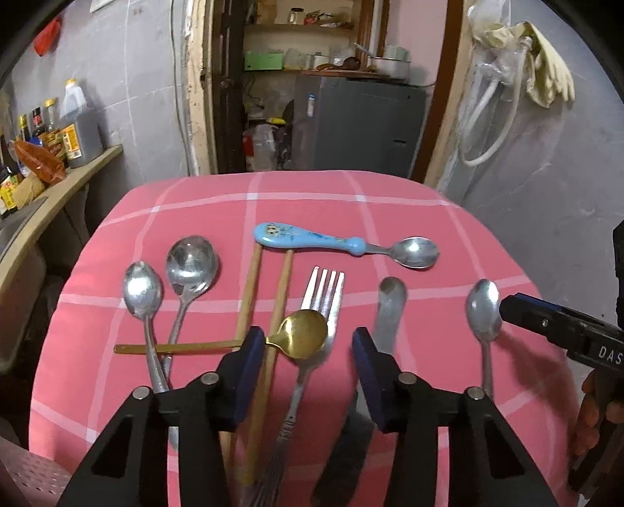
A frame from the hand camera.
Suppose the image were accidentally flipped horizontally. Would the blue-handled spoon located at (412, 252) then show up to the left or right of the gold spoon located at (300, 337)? Left.
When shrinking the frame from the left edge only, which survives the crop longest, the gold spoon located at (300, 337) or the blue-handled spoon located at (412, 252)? The blue-handled spoon.
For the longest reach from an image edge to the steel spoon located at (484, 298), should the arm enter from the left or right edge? Left.
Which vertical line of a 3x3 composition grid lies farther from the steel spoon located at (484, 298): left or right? Left.
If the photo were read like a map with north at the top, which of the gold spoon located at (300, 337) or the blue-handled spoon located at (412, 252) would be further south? The gold spoon.
